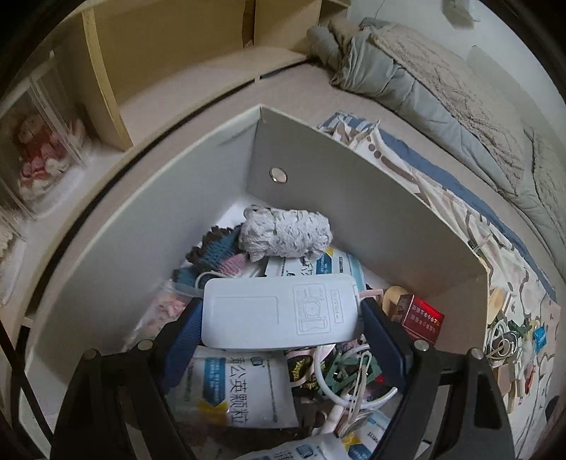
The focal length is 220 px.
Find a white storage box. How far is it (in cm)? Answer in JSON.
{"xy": [205, 187], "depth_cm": 15.6}
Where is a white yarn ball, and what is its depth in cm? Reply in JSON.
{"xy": [270, 230], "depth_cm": 17.1}
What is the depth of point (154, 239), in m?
0.128
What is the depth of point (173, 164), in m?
0.106
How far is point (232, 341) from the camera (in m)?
0.097
